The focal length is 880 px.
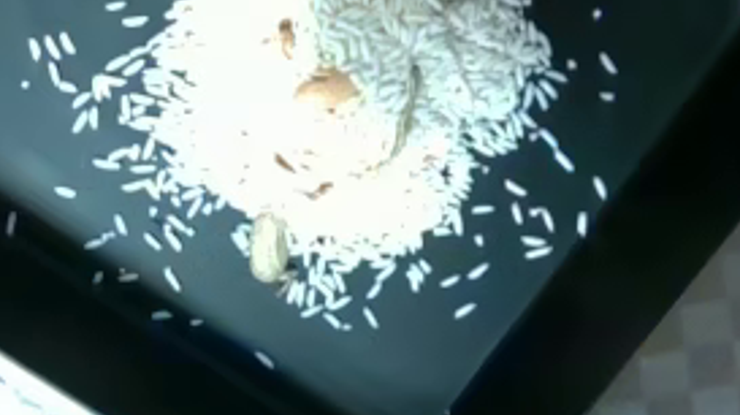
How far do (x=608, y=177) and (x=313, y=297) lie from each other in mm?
84

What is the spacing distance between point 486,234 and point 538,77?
44mm

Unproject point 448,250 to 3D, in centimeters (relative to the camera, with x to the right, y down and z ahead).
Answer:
(2.0, 1.1, 24.3)

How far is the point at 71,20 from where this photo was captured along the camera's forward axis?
0.221 meters

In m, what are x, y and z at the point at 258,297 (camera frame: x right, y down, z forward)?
(-0.031, 0.024, 0.243)

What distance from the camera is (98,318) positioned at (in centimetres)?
23.6

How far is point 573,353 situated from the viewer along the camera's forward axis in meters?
0.229

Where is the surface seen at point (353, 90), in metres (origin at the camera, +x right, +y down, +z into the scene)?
(-0.005, -0.029, 0.215)

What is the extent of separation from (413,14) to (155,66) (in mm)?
68

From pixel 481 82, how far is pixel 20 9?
0.122 meters

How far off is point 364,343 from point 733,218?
9.8 cm

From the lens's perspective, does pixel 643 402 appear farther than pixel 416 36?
Yes

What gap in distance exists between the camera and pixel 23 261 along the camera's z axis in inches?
9.18

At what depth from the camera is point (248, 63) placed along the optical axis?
0.221 metres

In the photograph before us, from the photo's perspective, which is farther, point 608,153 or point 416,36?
point 608,153

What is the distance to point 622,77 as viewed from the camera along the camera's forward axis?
0.770 ft

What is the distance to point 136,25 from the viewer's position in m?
0.223

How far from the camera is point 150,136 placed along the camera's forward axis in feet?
0.754

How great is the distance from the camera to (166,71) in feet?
0.739

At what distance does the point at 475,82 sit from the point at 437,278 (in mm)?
54

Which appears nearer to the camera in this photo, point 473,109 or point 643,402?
point 473,109
